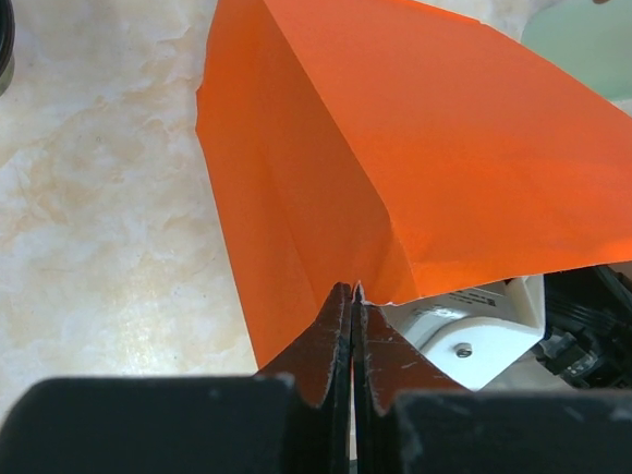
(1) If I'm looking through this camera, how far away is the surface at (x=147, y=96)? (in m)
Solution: 0.337
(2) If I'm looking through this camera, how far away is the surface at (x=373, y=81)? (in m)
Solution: 0.193
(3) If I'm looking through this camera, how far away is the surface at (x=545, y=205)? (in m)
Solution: 0.158
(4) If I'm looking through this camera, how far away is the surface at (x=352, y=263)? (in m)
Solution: 0.147
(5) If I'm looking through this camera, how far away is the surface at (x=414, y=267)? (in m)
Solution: 0.122
